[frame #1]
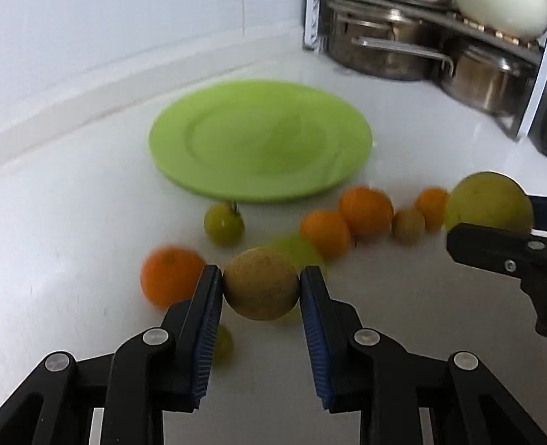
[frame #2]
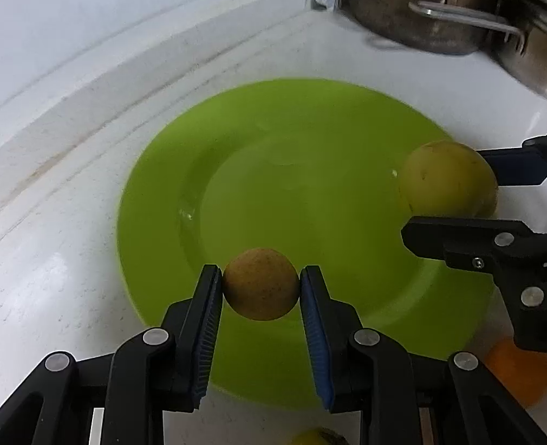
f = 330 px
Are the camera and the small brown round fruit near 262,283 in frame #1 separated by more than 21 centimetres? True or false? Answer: False
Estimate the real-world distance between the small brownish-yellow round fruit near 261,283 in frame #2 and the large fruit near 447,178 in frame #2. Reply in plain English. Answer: Straight line: 8.3 centimetres.
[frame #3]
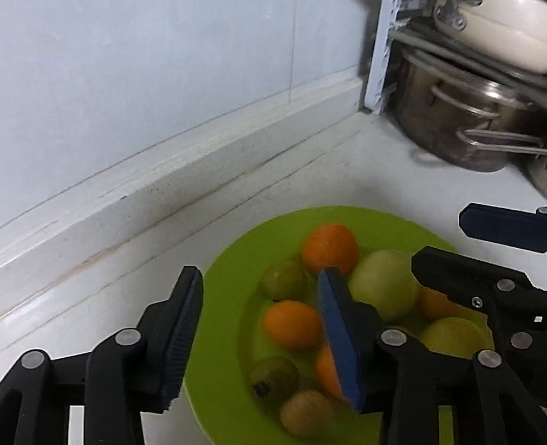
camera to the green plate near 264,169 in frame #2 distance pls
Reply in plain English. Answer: I'd estimate 20.7 centimetres.
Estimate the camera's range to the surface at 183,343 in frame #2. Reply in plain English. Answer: 7.7 centimetres.
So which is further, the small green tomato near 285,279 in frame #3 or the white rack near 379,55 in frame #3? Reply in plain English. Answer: The white rack is deeper.
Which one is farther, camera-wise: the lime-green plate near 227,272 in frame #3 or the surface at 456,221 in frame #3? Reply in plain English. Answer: The surface at 456,221 in frame #3, I'd say.
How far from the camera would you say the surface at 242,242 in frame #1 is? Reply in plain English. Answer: Depth: 23.9 centimetres.
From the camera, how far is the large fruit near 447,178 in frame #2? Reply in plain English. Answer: Close to 11.9 centimetres.
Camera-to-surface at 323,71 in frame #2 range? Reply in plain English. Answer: The depth is 28.0 centimetres.
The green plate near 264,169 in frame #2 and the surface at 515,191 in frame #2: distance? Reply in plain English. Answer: Roughly 19.1 centimetres in a straight line.
